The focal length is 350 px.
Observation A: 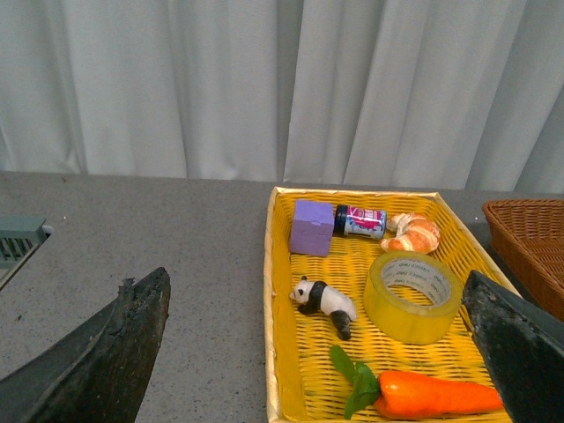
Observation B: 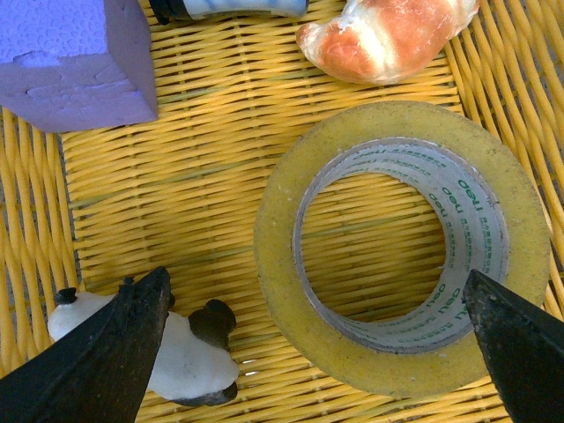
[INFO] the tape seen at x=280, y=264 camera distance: 13.0 cm
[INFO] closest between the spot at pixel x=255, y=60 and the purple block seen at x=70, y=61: The purple block seen at x=70, y=61
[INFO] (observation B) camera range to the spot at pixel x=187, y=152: 18.7 cm
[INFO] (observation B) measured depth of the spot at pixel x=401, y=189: 18.4 cm
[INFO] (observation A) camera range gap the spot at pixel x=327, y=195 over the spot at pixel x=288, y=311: 17.8 cm
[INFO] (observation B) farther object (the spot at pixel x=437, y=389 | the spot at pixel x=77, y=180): The spot at pixel x=77, y=180
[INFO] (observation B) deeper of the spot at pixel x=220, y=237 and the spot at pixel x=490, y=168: The spot at pixel x=220, y=237
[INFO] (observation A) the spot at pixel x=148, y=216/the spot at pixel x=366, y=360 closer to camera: The spot at pixel x=366, y=360
